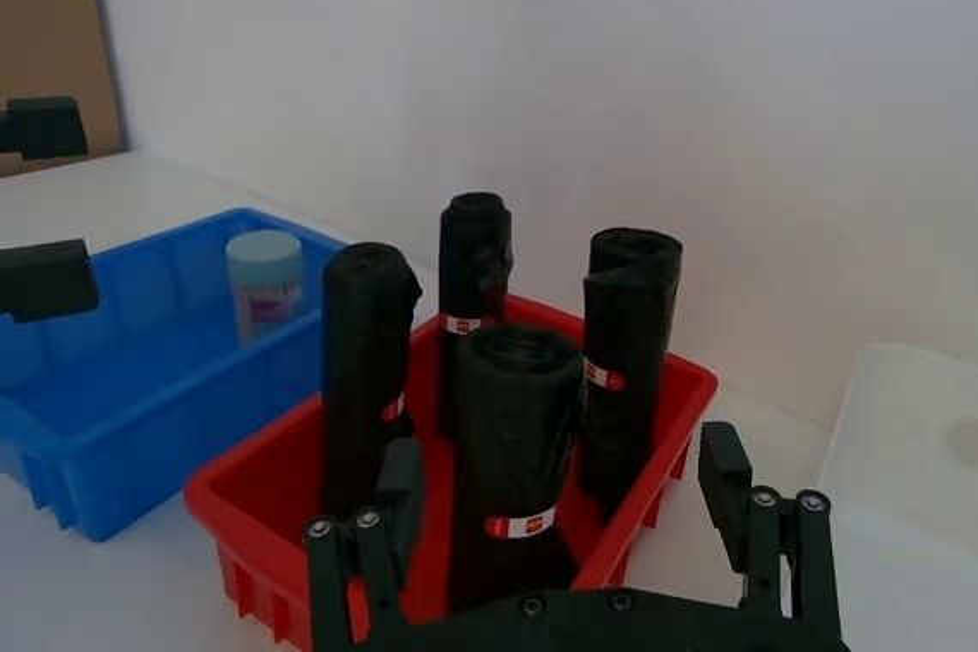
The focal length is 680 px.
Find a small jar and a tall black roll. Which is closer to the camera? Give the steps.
Small jar: pixel (265, 258), depth ≈ 45.7 cm
Tall black roll: pixel (630, 283), depth ≈ 32.8 cm
Depths: 32.8 < 45.7
Answer: tall black roll
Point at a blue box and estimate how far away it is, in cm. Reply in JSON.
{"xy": [165, 359], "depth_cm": 47.3}
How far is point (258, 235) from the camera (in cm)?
48.0
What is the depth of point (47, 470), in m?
0.321
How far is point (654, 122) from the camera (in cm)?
47.9
